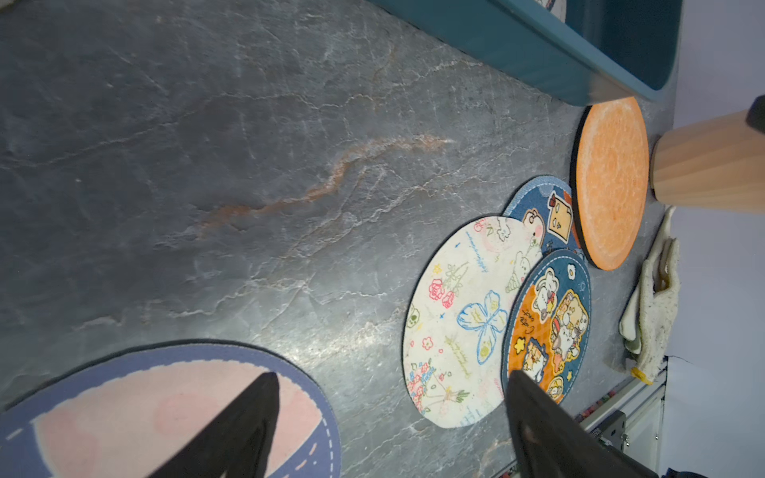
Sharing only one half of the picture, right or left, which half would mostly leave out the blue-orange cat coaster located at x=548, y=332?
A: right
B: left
B: left
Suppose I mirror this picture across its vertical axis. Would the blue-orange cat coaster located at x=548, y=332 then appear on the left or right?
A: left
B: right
A: left
